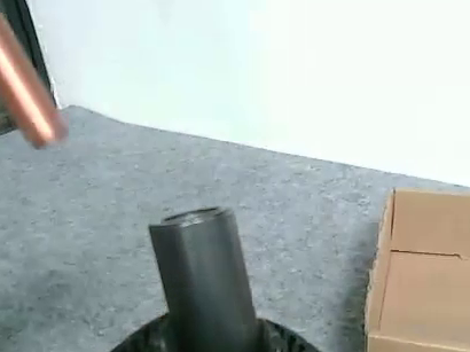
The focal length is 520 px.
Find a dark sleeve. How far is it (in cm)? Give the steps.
Pixel: (203, 289)
Edges: (168, 306), (250, 286)
Apparent size = sqrt((250 - 168)**2 + (306 - 286)**2) = 84 px
Actual size ~ 1.9 cm
Distance = focal length * actual size / apparent size = 520 * 1.9 / 84 = 11.8 cm
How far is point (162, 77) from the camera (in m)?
0.605
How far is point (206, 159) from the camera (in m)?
0.559
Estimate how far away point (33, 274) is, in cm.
40.0
